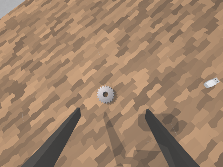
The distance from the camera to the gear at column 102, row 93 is 188mm.
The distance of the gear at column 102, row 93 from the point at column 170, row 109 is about 166mm.
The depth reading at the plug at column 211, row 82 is 186mm.
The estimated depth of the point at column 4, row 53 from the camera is 263mm.
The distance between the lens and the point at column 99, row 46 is 239mm.
